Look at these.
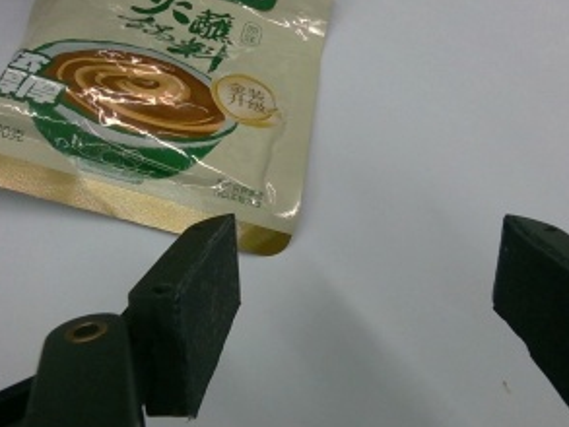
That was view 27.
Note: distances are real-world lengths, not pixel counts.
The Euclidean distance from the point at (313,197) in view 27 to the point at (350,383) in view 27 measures 2.8 inches.
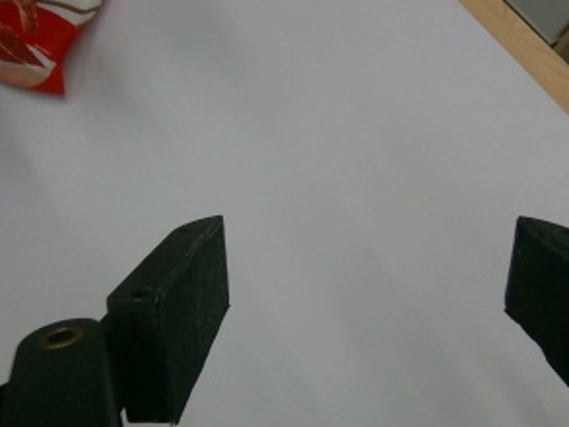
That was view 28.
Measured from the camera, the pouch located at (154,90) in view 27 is 6.2 inches away.
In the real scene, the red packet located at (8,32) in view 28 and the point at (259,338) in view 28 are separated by 9.5 inches, point to point.
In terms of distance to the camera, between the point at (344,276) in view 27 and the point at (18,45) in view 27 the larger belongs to the point at (18,45) in view 27.
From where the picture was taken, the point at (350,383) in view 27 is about 5.2 inches away.
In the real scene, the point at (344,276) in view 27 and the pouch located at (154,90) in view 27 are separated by 3.8 inches, point to point.
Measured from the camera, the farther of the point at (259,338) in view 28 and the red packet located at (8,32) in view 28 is the red packet located at (8,32) in view 28.
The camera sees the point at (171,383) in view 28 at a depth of 2.8 inches.
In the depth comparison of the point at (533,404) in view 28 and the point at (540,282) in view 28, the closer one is the point at (540,282) in view 28.
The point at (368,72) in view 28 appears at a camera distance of 13.3 inches.
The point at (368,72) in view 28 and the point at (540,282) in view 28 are 11.3 inches apart.
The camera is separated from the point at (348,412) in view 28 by 8.5 inches.
